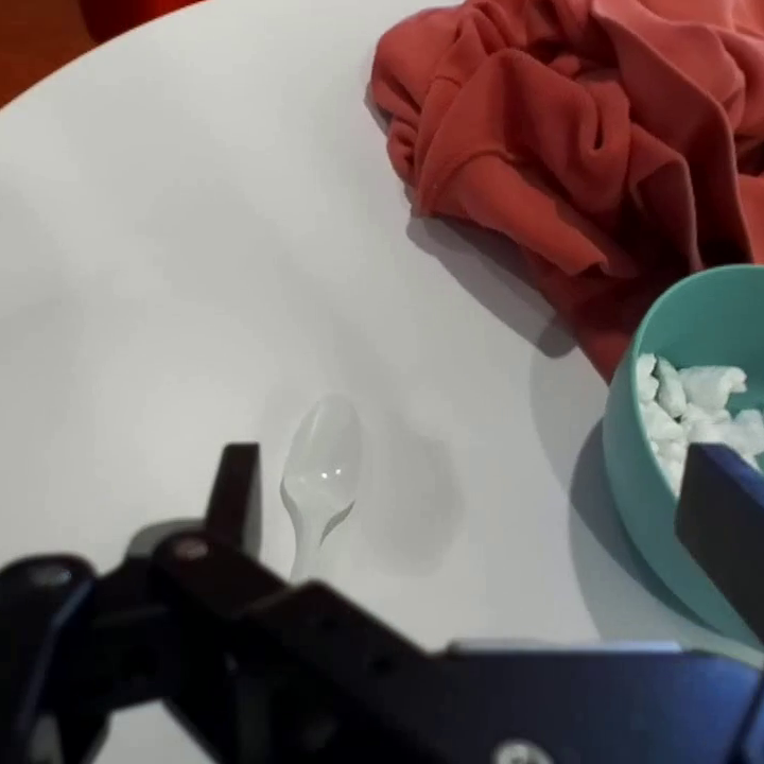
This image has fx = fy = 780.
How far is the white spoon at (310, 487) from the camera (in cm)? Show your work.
Physical size: about 3.2 cm
Opposite edges: (280, 485), (358, 492)
Size in the image = sqrt((358 - 280)^2 + (492 - 485)^2) = 78 px
Distance from the camera = focal length * physical size / size in the image = 780 * 3.2 / 78 = 32.0 cm
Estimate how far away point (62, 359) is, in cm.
32.1
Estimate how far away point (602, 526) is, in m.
0.334
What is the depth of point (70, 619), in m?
0.097
